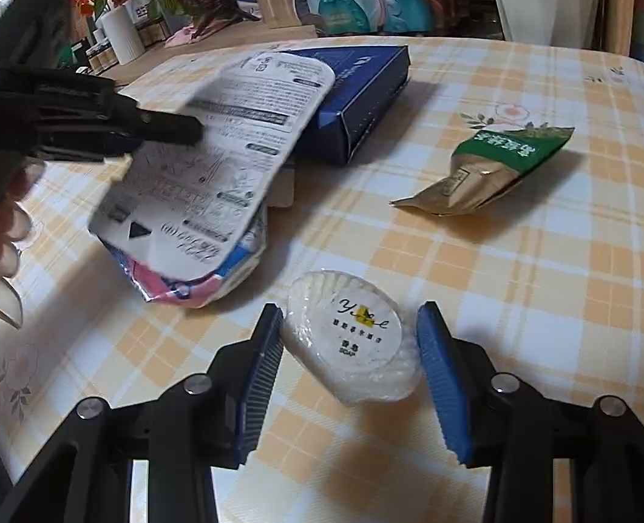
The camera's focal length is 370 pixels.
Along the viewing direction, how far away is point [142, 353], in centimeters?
17.9

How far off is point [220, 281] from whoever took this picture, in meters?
0.174

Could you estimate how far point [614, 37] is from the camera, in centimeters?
26.8

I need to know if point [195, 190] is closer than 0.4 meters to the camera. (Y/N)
Y.

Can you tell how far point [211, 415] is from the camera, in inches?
3.0

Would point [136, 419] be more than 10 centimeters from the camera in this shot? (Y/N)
N.

